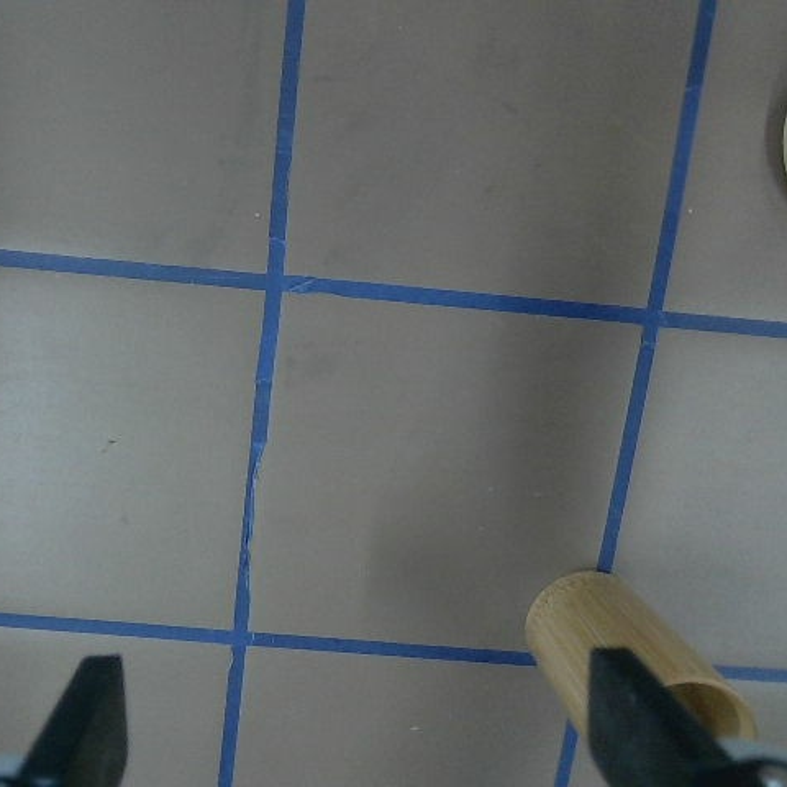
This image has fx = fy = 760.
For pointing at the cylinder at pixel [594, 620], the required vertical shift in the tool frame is down.
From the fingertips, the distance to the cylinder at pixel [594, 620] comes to 35 centimeters.
